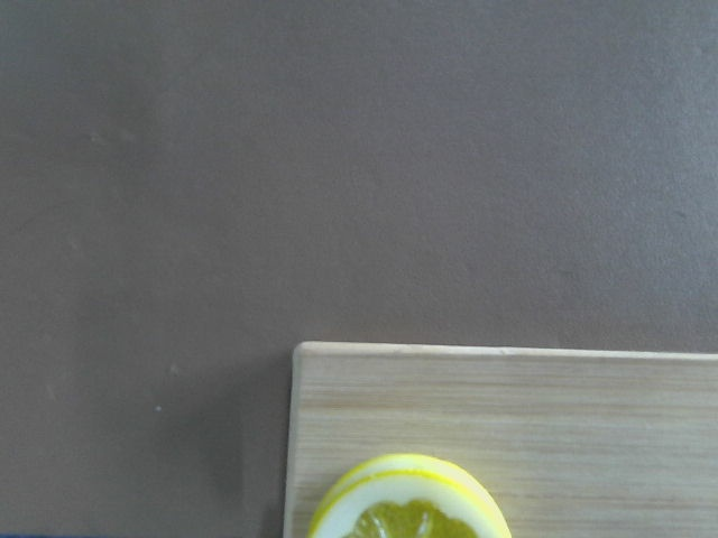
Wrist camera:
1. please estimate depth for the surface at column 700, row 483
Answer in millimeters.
156
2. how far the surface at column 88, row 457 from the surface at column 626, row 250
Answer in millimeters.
200
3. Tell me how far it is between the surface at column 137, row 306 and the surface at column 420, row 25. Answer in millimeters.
147
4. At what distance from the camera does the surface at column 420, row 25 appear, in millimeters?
196
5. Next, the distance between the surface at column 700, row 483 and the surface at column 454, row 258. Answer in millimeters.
101
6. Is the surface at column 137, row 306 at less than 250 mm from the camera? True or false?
true
